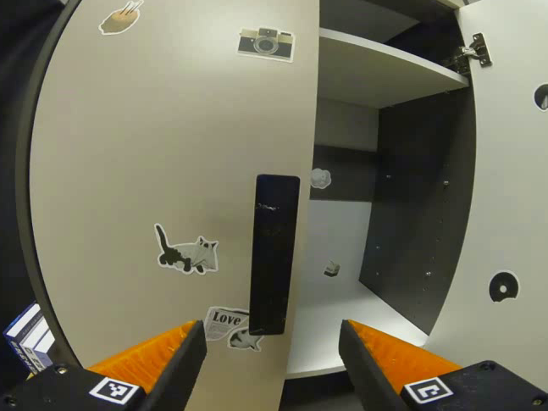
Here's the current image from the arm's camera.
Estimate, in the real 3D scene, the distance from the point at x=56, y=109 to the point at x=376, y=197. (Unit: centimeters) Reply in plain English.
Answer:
The segment joining the point at x=56, y=109 and the point at x=376, y=197 has a length of 54.6 cm.
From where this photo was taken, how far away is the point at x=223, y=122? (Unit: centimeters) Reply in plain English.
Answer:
From the viewpoint of this photo, the point at x=223, y=122 is 19.3 cm away.
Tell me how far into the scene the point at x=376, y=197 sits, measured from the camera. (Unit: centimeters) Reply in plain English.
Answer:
In camera coordinates, the point at x=376, y=197 has a depth of 53.0 cm.
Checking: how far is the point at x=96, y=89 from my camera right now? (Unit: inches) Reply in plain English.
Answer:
The distance between the lens and the point at x=96, y=89 is 6.6 in.
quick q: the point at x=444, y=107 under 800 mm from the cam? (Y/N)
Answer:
Y
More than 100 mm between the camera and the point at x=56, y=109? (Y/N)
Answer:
Y
